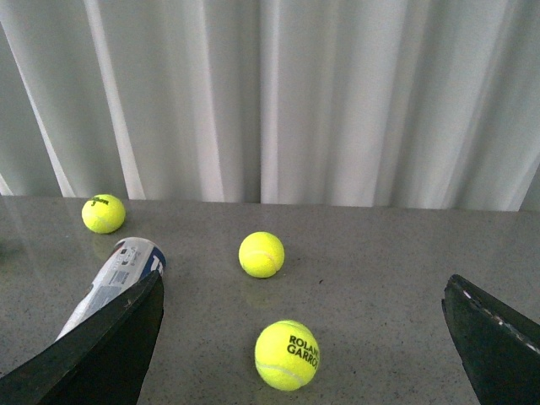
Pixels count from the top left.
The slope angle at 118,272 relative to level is 6 degrees.
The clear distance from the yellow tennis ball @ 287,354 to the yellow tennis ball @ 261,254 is 13 centimeters.
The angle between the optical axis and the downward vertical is 61 degrees.
